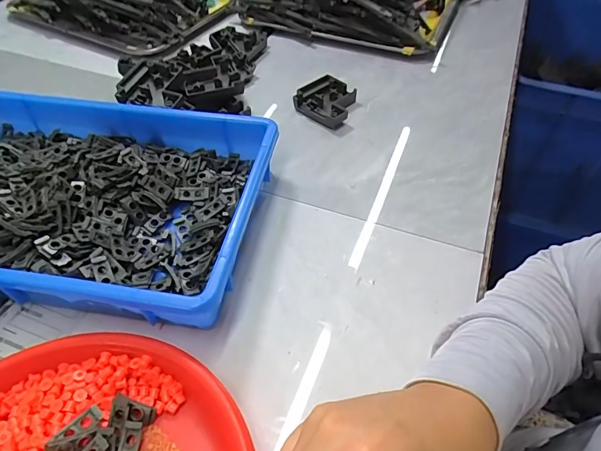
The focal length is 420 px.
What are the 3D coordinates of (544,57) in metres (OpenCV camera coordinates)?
(0.654, -0.449, 1.108)

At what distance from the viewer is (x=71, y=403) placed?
0.308 metres

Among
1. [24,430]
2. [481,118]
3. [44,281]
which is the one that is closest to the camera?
[24,430]

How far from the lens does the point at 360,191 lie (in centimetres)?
47.7

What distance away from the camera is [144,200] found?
0.440m

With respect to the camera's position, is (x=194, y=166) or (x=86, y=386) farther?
(x=194, y=166)

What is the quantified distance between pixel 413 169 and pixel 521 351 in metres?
0.295

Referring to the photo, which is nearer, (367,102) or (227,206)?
(227,206)

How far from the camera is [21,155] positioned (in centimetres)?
47.4

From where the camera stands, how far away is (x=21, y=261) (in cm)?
37.2

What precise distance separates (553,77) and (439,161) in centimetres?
90.0

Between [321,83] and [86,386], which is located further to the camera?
[321,83]

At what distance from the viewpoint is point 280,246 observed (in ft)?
1.389

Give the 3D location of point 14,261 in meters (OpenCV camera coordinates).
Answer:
(-0.249, 0.031, 0.370)

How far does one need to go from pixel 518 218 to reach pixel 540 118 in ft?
0.832

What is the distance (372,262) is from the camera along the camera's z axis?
40.5 centimetres

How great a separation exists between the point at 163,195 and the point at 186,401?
214mm

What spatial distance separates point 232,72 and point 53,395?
43.7 cm

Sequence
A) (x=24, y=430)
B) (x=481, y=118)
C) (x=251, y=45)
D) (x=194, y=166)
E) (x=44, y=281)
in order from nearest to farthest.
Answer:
(x=24, y=430) < (x=44, y=281) < (x=194, y=166) < (x=481, y=118) < (x=251, y=45)

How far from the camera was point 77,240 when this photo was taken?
15.49 inches

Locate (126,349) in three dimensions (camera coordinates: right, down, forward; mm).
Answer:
(-135, 97, 326)

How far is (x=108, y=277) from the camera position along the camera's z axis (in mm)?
374

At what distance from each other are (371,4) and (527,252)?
2.249ft
